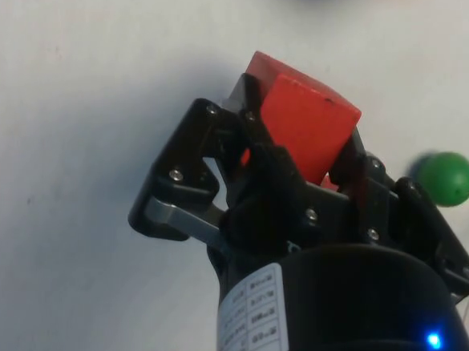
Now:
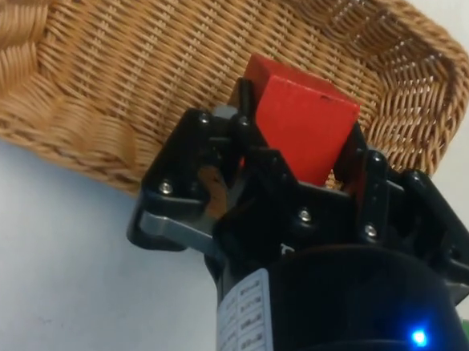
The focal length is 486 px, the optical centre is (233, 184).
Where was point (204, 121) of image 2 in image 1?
moved
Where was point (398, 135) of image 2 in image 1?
out of view
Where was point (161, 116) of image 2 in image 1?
out of view
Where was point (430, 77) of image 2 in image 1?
out of view
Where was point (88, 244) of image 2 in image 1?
out of view
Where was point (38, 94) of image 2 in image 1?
out of view
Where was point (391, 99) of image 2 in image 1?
out of view
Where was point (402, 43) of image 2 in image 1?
out of view
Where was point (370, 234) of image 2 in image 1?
moved
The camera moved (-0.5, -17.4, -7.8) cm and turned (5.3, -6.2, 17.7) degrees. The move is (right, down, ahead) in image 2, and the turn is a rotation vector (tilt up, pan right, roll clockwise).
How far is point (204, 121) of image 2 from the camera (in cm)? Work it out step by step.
In image 1: it moved, so can't triangulate
Depth by eye: about 18.7 cm
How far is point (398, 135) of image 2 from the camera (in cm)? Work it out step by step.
In image 1: out of view, so can't triangulate
Depth by eye: about 36.9 cm
